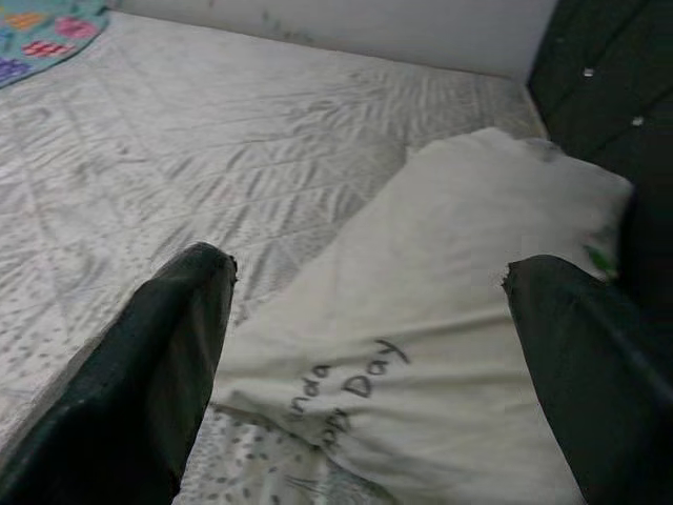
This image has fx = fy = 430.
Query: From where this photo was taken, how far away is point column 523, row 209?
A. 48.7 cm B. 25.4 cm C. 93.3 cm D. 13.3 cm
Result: A
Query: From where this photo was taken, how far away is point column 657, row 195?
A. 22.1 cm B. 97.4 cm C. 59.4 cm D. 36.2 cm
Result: C
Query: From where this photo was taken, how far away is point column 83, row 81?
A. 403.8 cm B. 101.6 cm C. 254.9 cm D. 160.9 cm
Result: B
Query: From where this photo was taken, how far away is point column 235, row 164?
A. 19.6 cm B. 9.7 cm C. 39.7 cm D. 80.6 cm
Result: D
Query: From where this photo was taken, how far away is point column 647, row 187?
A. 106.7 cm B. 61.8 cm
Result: B
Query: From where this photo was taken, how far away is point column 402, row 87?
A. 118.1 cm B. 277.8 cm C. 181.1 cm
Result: A
